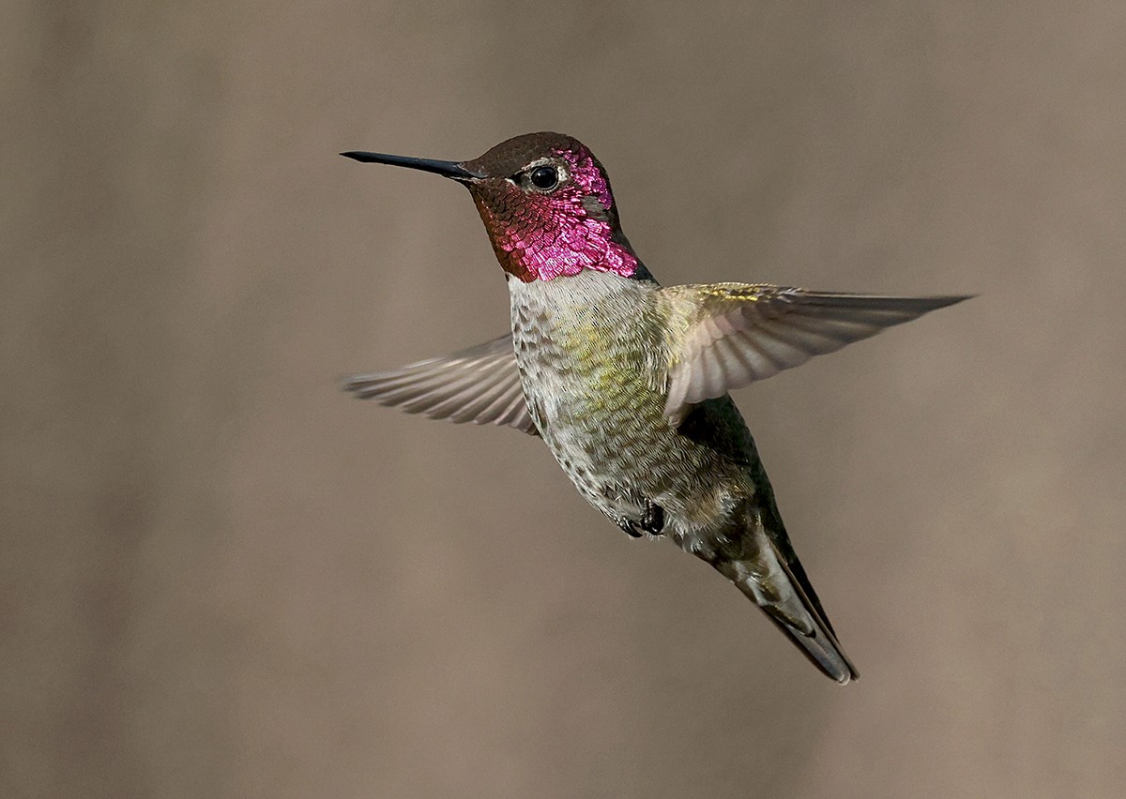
[INFO] the hummingbird at pixel (634, 371) longest dimension: 4 inches
